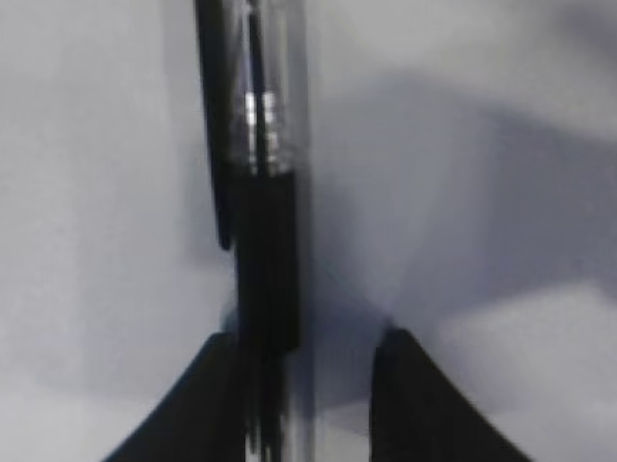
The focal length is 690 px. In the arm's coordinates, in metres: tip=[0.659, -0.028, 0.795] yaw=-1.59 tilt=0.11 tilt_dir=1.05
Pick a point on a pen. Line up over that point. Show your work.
Pen: at (267, 220)
Going straight down, the gripper lands at: (303, 353)
Offset right in the image ~ -0.006 m
Offset up in the image ~ 0.028 m
Image right, in the arm's axes = (cos(yaw), sin(yaw)) = (cos(-1.59), sin(-1.59)) = (-0.019, -1.000)
Image up, in the arm's axes = (-sin(yaw), cos(yaw)) = (1.000, -0.019)
Move = offset right * image right + offset up * image up = -0.006 * (-0.019, -1.000) + 0.028 * (1.000, -0.019) = (0.028, 0.005) m
Goal = tip + move = (0.659, -0.028) + (0.028, 0.005) = (0.687, -0.023) m
Distance to move = sqrt(0.028**2 + 0.005**2) = 0.028 m
Lined up to begin with (within 0.02 m)? 0.028 >= 0.02, so no
